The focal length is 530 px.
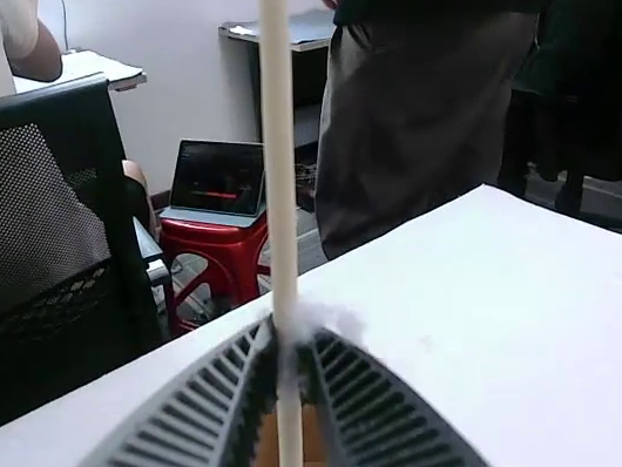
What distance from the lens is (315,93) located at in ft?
7.589

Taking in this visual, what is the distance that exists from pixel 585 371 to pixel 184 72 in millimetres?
1932

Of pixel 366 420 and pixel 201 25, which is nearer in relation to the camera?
pixel 366 420

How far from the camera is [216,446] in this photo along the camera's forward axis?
8.9 centimetres

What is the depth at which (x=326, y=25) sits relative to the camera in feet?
6.703

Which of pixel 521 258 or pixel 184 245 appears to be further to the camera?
pixel 184 245

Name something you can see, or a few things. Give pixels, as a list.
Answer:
- chopstick [275,120]

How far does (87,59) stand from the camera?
5.401 ft

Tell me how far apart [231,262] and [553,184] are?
141.2 centimetres

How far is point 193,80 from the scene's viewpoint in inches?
82.50

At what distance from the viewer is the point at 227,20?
6.862ft

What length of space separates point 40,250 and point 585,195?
215.3 centimetres

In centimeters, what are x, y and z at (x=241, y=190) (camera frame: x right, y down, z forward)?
(-16.9, -10.4, 128.0)

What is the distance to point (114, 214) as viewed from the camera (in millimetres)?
653

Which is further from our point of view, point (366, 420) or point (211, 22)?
point (211, 22)

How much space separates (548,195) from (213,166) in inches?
54.78

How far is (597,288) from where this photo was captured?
1.687 feet

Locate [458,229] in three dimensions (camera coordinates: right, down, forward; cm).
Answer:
(17.2, -0.5, 61.9)
